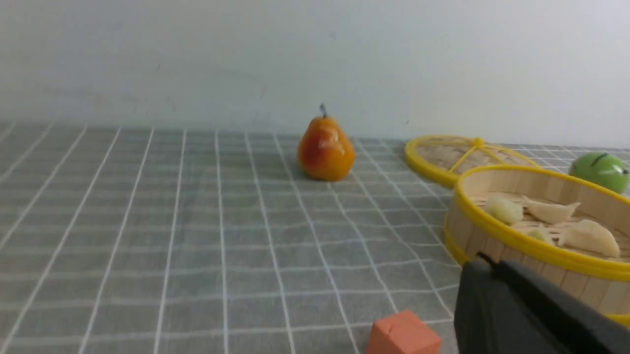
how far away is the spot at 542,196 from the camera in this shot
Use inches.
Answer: About 22.4 inches.
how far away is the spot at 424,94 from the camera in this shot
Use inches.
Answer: About 31.2 inches.
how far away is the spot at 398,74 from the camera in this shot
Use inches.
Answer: About 30.1 inches.
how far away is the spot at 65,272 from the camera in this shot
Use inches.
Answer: About 14.2 inches.
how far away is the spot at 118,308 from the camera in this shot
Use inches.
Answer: About 13.1 inches.
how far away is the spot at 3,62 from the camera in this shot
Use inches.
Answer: About 24.5 inches.
